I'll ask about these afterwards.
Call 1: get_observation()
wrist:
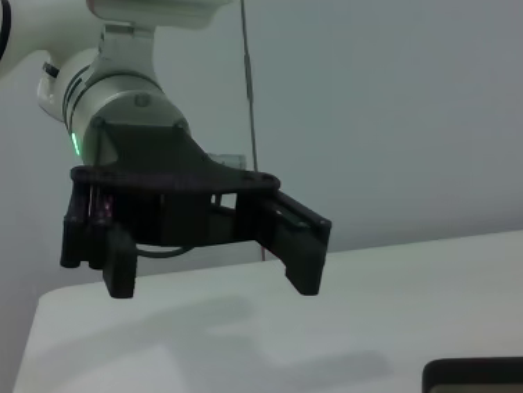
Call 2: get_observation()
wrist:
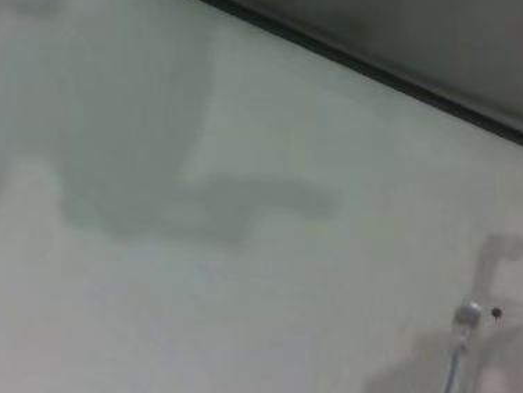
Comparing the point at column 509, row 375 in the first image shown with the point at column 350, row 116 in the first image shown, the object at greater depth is the point at column 350, row 116 in the first image shown.
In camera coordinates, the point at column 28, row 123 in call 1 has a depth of 31.5 inches.
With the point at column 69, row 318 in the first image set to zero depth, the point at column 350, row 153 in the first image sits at 5.4 inches.
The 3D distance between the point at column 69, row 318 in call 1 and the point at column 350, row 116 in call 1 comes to 13.4 inches.
